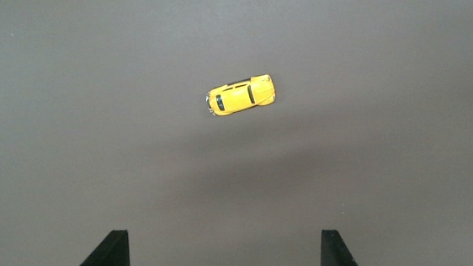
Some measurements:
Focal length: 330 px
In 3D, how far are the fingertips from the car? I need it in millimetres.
roughly 350 millimeters
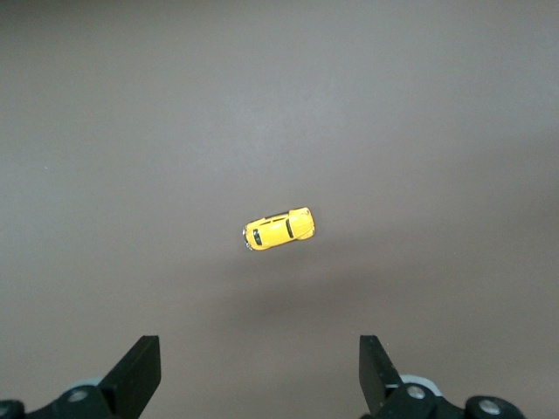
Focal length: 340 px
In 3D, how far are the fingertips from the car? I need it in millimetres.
roughly 342 millimeters
